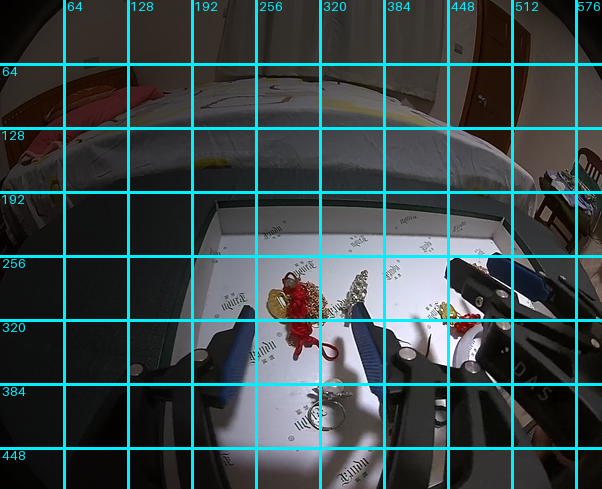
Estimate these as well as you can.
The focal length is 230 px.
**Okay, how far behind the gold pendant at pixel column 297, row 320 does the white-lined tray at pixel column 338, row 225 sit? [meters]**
0.070m.

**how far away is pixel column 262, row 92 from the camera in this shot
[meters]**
0.597m.

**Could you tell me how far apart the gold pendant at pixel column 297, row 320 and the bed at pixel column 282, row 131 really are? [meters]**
0.326m.

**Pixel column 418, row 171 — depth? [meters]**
0.372m.

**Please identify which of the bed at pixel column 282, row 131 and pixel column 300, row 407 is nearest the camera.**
Pixel column 300, row 407.

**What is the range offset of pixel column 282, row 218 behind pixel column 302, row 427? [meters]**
0.097m.

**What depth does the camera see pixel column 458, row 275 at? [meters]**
0.111m.

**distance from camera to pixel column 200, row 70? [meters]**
1.204m.

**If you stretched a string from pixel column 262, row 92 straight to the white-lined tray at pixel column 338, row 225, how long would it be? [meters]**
0.649m.

